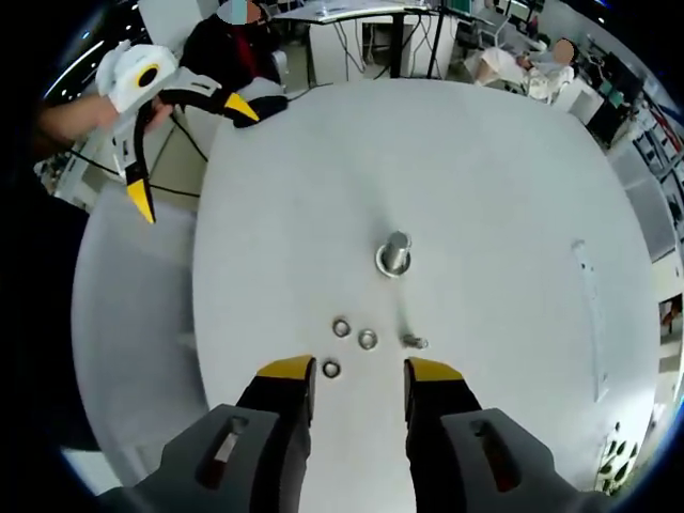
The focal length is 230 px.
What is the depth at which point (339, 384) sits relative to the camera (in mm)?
207

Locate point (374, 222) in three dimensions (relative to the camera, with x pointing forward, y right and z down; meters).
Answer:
(0.261, 0.029, -0.045)

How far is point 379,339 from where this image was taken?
0.722ft

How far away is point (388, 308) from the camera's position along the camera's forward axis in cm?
23.0

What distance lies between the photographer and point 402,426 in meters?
0.19

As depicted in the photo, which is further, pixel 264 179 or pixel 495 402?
pixel 264 179

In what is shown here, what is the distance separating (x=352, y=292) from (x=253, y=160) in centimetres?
25.1

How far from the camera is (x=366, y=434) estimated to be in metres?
0.19

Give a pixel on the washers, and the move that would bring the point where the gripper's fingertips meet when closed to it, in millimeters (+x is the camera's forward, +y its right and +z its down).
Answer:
[366,338], offset (96, 12, 16)

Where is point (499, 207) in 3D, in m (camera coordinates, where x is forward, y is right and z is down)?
(0.263, 0.210, -0.075)

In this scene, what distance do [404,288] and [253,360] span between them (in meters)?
0.18

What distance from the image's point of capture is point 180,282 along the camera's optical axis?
25.2 centimetres

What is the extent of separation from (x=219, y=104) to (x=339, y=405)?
350mm

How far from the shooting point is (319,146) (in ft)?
1.00

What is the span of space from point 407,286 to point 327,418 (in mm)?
165

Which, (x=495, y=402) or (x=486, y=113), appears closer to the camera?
(x=495, y=402)

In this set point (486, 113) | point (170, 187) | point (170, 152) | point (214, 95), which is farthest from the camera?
point (170, 152)

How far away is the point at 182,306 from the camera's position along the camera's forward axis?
0.25m
